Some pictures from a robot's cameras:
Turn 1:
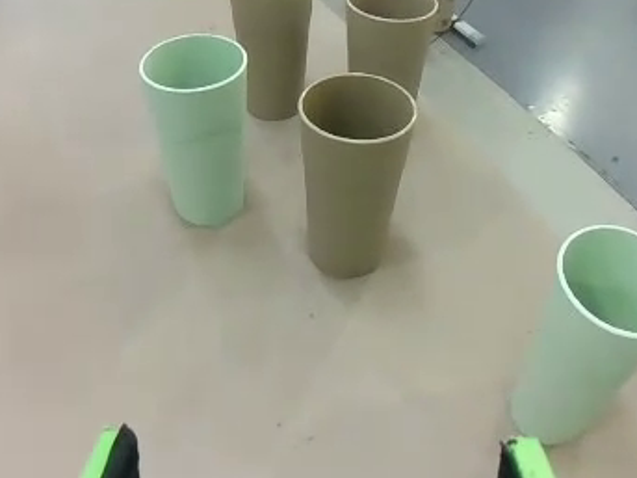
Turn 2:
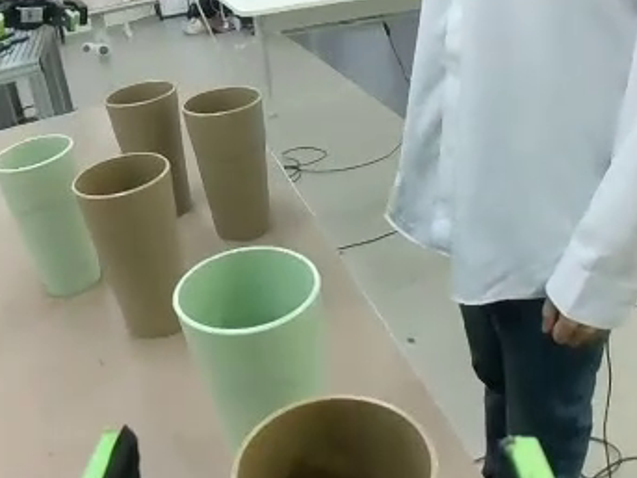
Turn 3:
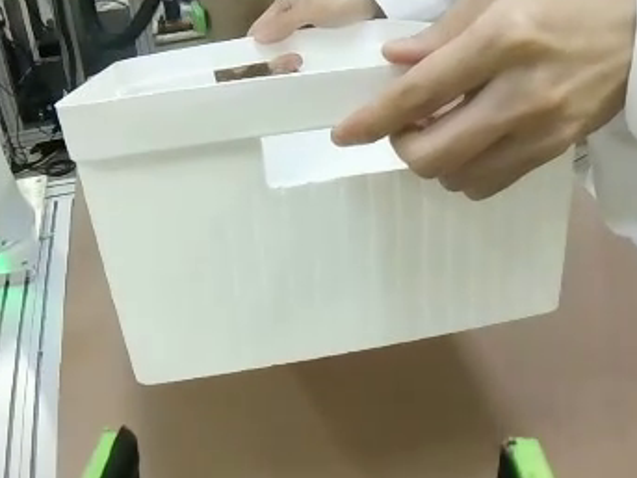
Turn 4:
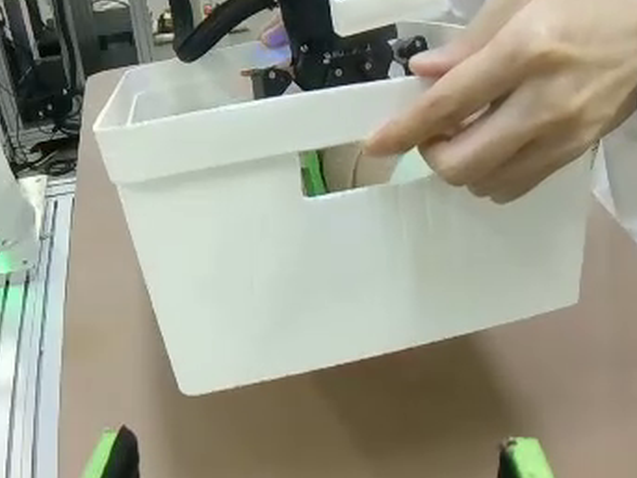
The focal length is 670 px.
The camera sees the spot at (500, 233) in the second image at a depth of 0.733 meters.
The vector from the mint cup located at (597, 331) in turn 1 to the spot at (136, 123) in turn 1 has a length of 0.545 meters.
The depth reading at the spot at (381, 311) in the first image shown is 0.554 meters.
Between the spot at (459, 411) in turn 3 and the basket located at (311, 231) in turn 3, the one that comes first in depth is the basket located at (311, 231) in turn 3.
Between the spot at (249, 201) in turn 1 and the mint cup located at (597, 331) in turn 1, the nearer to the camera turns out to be the mint cup located at (597, 331) in turn 1.
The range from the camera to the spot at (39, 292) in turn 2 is 0.699 meters.
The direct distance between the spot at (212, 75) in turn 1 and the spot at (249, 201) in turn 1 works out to 0.132 meters.
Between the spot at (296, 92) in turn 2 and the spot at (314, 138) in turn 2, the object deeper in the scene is the spot at (296, 92) in turn 2.
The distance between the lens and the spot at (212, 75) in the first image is 0.566 meters.
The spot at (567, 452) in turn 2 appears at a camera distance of 0.962 meters.
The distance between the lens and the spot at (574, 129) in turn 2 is 0.643 meters.
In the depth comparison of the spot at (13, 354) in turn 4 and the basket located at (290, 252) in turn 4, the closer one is the basket located at (290, 252) in turn 4.
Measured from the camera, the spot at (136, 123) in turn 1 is 0.718 meters away.
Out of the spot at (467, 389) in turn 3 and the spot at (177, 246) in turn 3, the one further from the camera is the spot at (467, 389) in turn 3.
